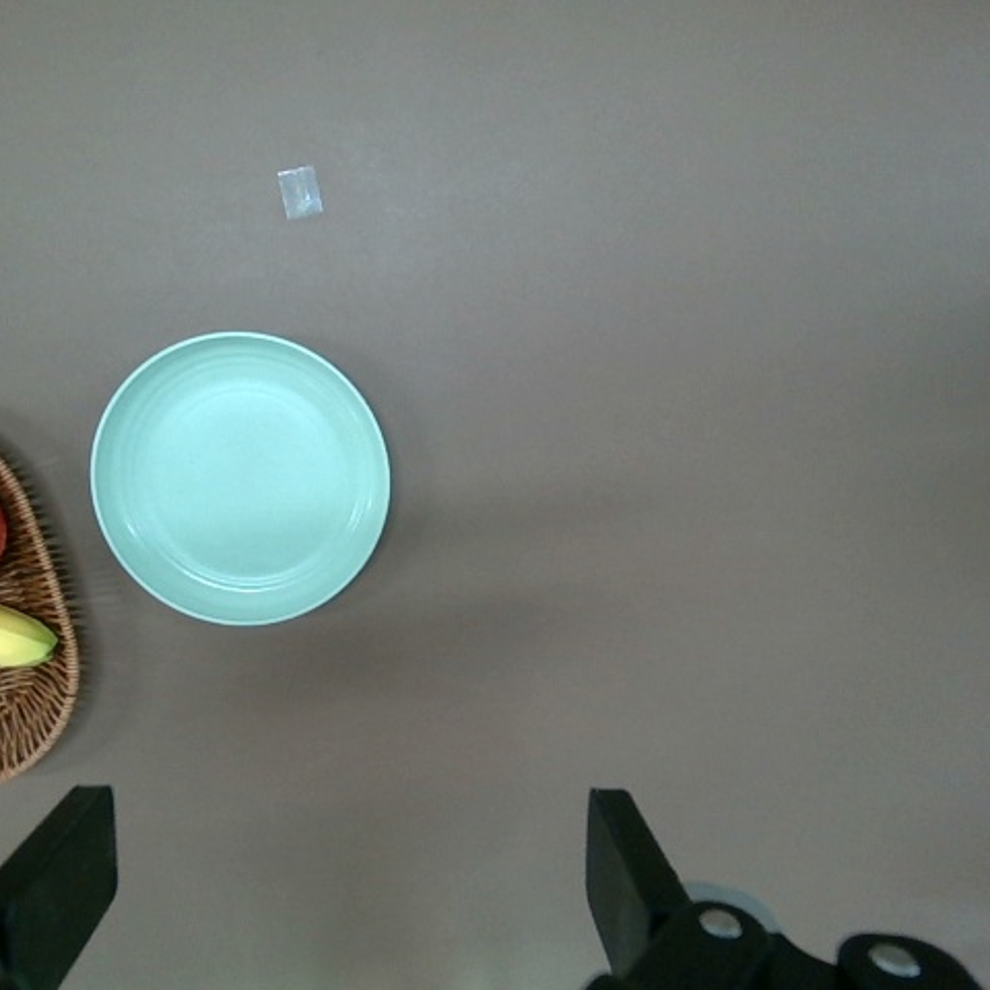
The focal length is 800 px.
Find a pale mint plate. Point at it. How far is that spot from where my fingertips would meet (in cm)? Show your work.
Where the fingertips would meet: pixel (354, 806), depth: about 16.4 cm
Pale mint plate: pixel (240, 463), depth: about 54.2 cm
Forward = object depth - fingertip depth = 54.2 - 16.4 = 37.8 cm
Right of the fingertips: about -10.1 cm
Down from the fingertips: about -9.0 cm
Straight-line distance = sqrt(forward^2 + right^2 + down^2) = sqrt(37.8^2 + (-10.1)^2 + (-9.0)^2) = 40.1 cm
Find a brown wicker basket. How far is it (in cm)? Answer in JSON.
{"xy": [7, 716], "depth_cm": 56.3}
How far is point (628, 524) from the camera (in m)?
0.563
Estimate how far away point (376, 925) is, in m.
0.623
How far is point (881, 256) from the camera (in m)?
0.532
